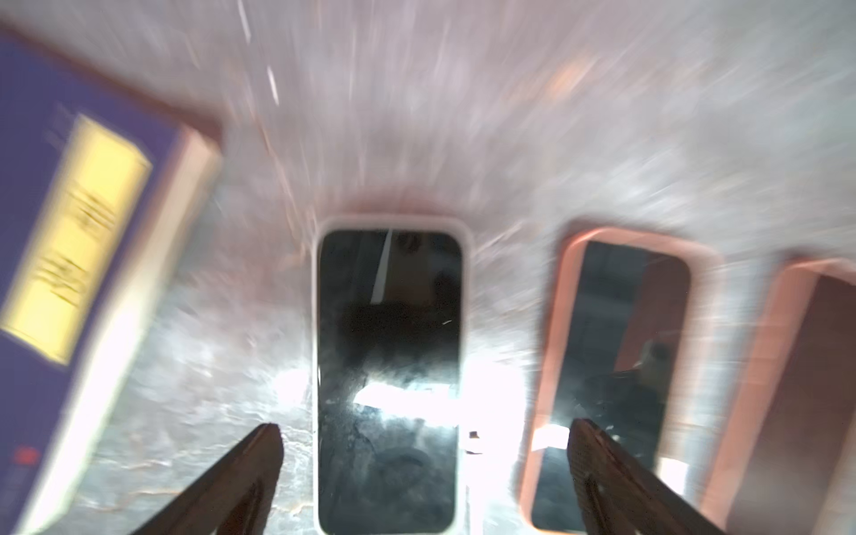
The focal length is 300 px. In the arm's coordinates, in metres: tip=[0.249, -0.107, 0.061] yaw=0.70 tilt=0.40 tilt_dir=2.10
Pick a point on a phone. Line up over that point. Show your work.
Phone: pixel (390, 266)
Spot straight below the gripper: (417, 363)
Gap right in the picture: about -0.012 m
Gap up in the picture: about 0.047 m
Picture right, in the arm's axes = (cos(yaw), sin(yaw)) = (cos(0.70), sin(0.70)) = (0.765, 0.644)
Picture up, in the arm's axes = (-sin(yaw), cos(yaw)) = (-0.644, 0.765)
Move = gap right * picture right + gap up * picture up = -0.012 * (0.765, 0.644) + 0.047 * (-0.644, 0.765) = (-0.039, 0.028) m
Goal = tip + move = (0.249, -0.107) + (-0.039, 0.028) = (0.210, -0.079) m
Distance to move = sqrt((-0.039)^2 + 0.028^2) = 0.048 m
Lined up to begin with (within 0.02 m)? 0.048 >= 0.02, so no
